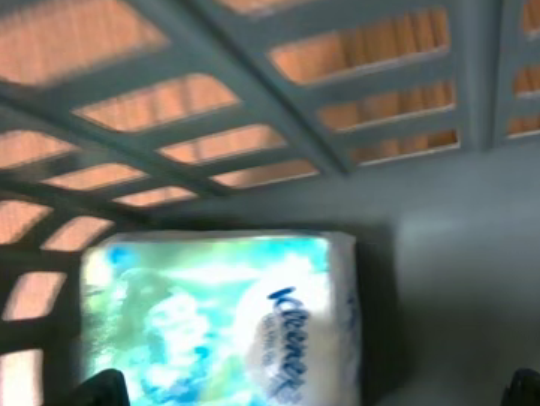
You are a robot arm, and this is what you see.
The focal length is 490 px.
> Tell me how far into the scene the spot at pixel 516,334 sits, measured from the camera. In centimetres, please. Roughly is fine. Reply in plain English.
The spot at pixel 516,334 sits 12 cm from the camera.
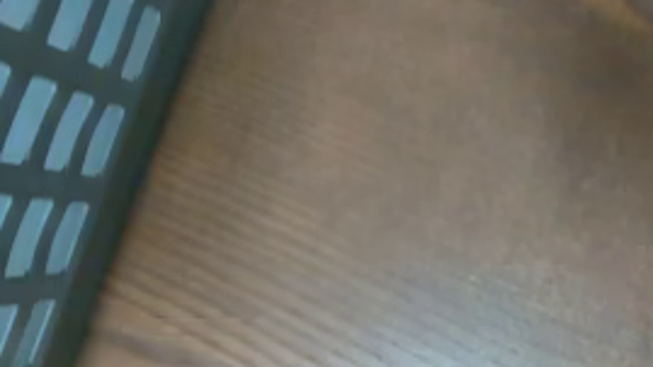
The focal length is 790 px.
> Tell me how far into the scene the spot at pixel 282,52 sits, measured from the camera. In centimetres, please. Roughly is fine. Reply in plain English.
The spot at pixel 282,52 sits 34 cm from the camera.
